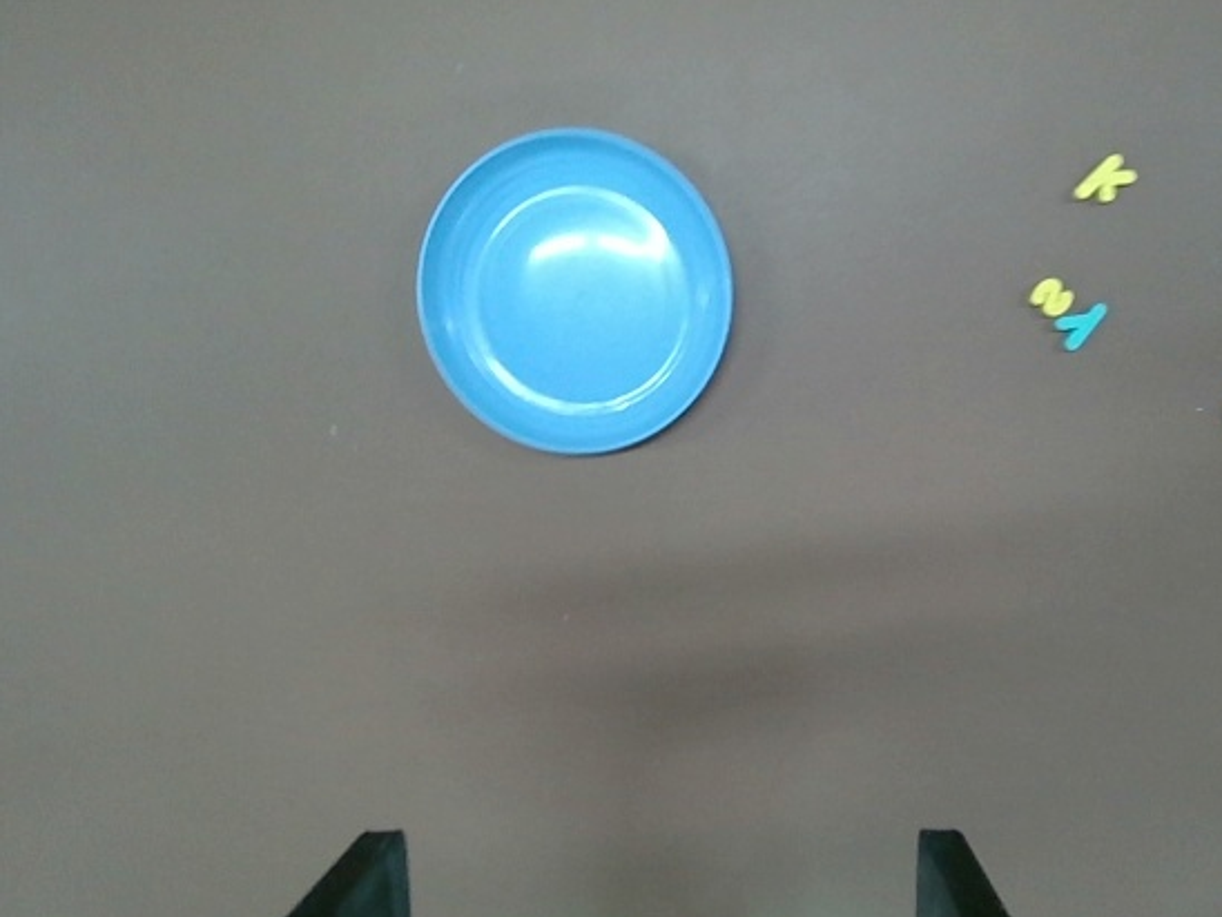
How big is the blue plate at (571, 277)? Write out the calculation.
True size ~ 20.0 cm
Edges: (574, 130), (574, 454)
Size in the image = 454 - 130 = 324 px
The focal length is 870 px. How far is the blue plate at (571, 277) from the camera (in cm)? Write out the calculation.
Depth = focal length * true size / size in the image = 870 * 20.0 / 324 = 53.7 cm
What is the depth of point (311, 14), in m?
0.53
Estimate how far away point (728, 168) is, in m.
0.55
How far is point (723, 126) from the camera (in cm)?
54.3
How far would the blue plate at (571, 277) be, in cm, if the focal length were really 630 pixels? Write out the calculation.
Depth = focal length * true size / size in the image = 630 * 20.0 / 324 = 38.9 cm
